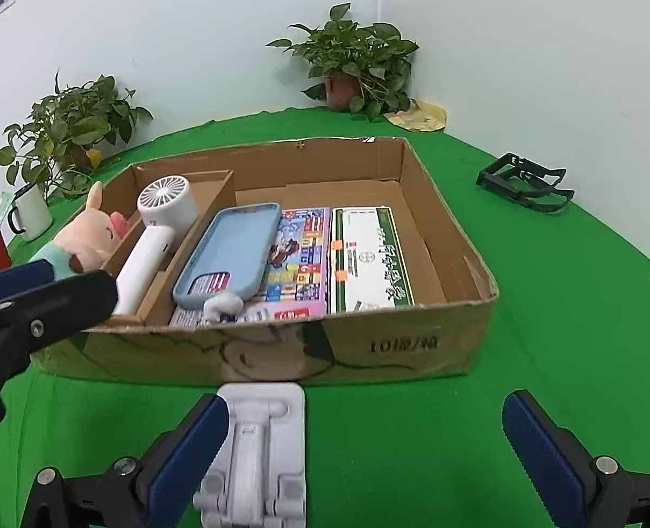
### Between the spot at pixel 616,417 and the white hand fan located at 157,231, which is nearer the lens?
the spot at pixel 616,417

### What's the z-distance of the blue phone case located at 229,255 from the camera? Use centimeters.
27.6 centimeters

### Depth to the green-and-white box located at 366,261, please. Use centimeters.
25.2 centimeters

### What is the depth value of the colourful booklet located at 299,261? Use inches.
10.4 inches

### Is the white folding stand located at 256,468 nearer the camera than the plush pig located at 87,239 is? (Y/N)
Y

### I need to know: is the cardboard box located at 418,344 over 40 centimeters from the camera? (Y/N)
N

